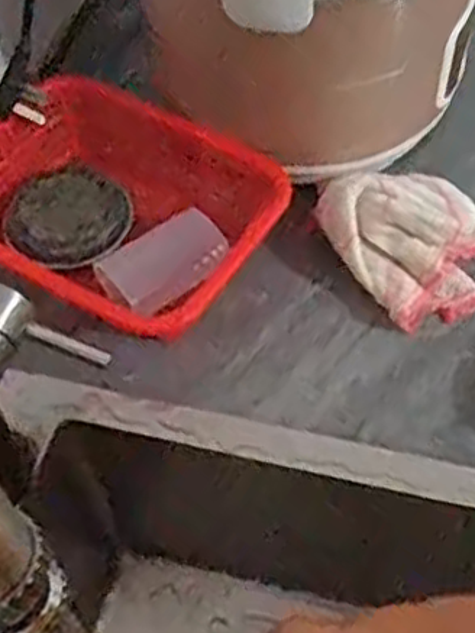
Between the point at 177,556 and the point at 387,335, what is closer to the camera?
the point at 387,335

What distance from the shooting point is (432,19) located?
53.3cm

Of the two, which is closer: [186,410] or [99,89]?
[186,410]

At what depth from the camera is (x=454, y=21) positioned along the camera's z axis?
53.9cm

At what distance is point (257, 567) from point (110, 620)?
0.357 ft

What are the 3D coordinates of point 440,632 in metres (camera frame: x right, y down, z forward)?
(0.088, 0.135, 0.392)

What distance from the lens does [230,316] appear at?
569 millimetres

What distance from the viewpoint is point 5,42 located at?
23.85 inches

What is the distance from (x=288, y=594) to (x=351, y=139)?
1.085 feet

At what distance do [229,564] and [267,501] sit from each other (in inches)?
2.07

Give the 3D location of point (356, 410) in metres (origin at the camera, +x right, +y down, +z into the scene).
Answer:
(0.071, 0.055, 0.530)

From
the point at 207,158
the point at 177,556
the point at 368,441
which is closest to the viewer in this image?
the point at 368,441

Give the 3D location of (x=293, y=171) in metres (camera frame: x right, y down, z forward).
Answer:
(0.037, -0.097, 0.592)

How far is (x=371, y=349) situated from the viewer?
0.551 meters

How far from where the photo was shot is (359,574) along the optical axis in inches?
25.96

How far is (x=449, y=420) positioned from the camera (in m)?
0.529

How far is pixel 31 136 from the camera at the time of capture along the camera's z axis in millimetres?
599

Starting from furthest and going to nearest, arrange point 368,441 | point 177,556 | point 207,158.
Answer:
point 177,556
point 207,158
point 368,441

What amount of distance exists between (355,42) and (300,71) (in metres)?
0.040

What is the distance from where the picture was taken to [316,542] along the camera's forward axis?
0.669 metres

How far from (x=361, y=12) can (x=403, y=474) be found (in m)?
0.277

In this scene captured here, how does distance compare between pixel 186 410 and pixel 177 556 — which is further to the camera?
pixel 177 556

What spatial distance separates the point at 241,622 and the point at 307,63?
394 mm
